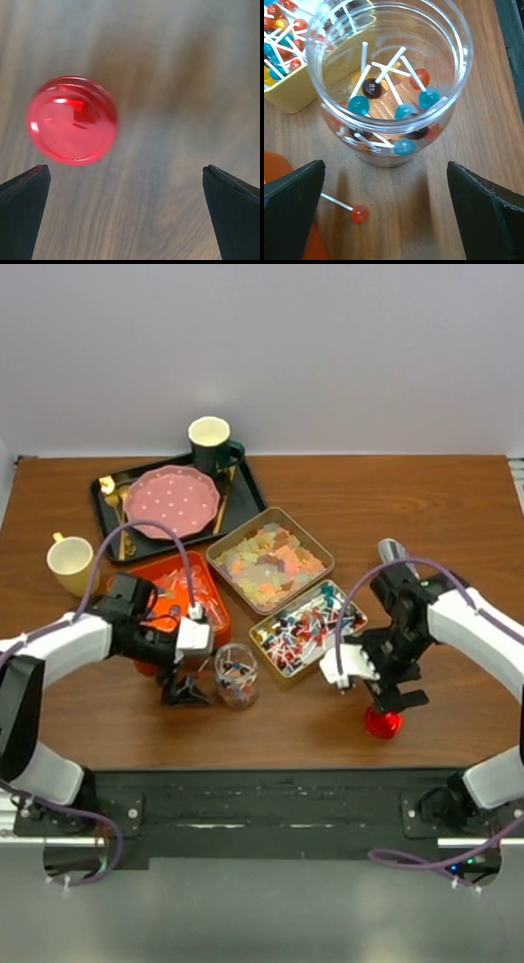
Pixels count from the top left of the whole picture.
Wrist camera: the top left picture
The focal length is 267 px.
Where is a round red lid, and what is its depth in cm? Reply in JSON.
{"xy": [71, 119], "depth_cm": 17.9}
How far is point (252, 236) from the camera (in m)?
0.091
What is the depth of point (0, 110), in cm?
19.4
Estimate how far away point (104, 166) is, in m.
0.210
